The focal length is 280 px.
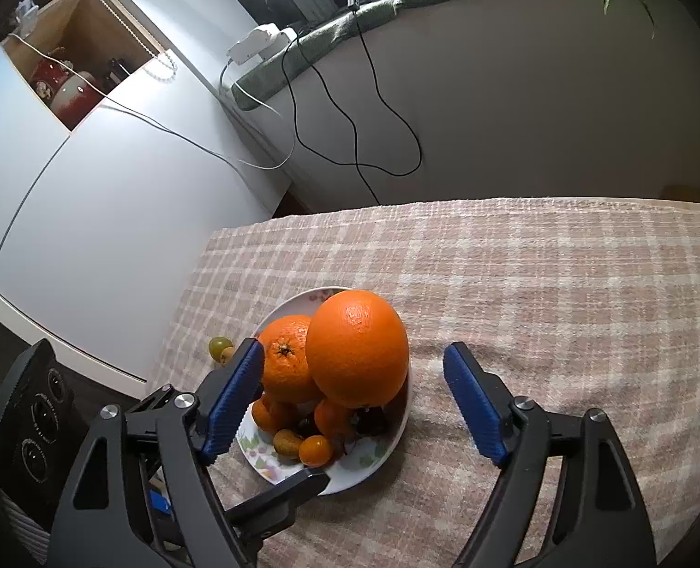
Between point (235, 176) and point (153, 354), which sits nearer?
point (153, 354)

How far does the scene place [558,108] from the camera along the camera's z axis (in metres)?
0.31

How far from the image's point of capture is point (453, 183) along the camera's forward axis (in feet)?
1.87

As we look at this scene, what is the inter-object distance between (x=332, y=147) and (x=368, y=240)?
367 mm

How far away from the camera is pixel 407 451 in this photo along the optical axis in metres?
0.18

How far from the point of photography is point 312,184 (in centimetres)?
71.2

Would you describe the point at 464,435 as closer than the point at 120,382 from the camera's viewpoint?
Yes

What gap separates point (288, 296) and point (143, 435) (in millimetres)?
270

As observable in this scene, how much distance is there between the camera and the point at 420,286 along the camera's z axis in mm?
243

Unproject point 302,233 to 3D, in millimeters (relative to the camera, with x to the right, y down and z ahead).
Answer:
(-63, -67, 371)

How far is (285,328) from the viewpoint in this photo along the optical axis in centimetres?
21.1

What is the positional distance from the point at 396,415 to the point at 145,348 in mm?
516

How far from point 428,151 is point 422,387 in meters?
0.49

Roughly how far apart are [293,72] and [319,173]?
278mm

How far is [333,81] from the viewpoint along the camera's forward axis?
1.362 ft

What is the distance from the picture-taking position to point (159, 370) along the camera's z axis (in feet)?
1.33

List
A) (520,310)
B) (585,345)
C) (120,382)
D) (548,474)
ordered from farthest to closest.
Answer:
(120,382)
(520,310)
(585,345)
(548,474)

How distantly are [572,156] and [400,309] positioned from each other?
48.3 cm

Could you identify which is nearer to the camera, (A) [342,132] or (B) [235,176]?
(A) [342,132]

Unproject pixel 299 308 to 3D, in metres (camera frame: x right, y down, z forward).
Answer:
(-0.048, 0.023, 0.266)

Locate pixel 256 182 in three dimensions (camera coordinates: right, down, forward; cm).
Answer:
(-23.5, -25.3, 65.7)

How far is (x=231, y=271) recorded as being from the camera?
0.42 metres

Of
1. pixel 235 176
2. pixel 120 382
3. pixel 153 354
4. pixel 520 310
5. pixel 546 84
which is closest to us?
pixel 520 310
